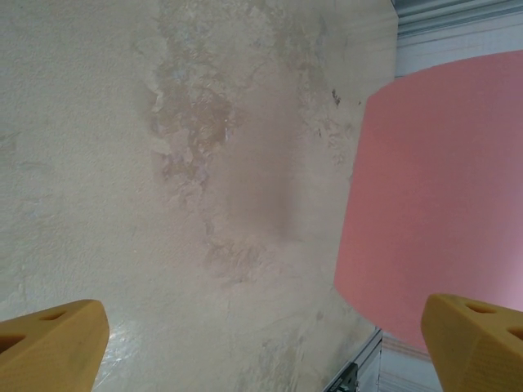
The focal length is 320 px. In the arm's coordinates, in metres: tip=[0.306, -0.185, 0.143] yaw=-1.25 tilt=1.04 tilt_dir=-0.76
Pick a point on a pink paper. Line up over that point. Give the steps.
Pink paper: pixel (433, 224)
Where the gripper would land: (59, 253)
Offset right in the picture ≈ 0.150 m
Offset up in the picture ≈ 0.011 m
Picture right, in the arm's axes = (cos(yaw), sin(yaw)) = (cos(-1.25), sin(-1.25)) = (0.315, -0.949)
Picture up, in the arm's axes = (-sin(yaw), cos(yaw)) = (0.949, 0.315)
Move = offset right × picture right + offset up × picture up = 0.150 × (0.315, -0.949) + 0.011 × (0.949, 0.315) = (0.058, -0.139) m
Target = tip + move = (0.306, -0.185) + (0.058, -0.139) = (0.364, -0.324) m
Length of the move = √(0.058² + (-0.139)²) = 0.151 m
Lined up to begin with (within 0.02 m)? 0.151 ≥ 0.02, so no
